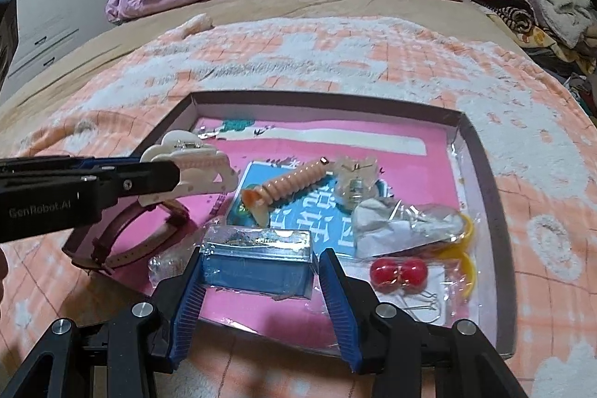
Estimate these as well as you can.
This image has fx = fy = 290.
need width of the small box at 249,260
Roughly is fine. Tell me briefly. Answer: I'd say 1 in.
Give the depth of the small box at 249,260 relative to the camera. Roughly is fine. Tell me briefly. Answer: 4 in from the camera.
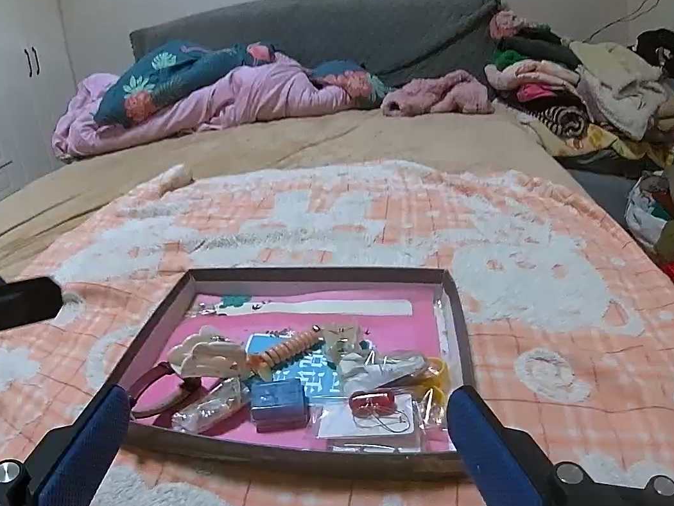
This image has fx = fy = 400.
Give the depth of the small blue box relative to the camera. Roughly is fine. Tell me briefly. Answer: 12 in from the camera.
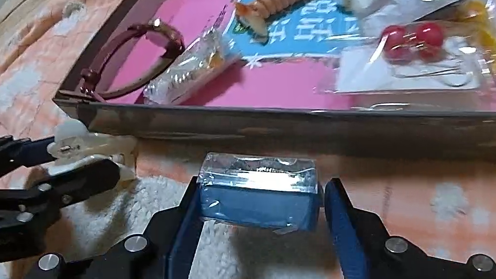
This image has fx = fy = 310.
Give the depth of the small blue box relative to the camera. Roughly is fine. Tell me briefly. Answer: 4 in from the camera.
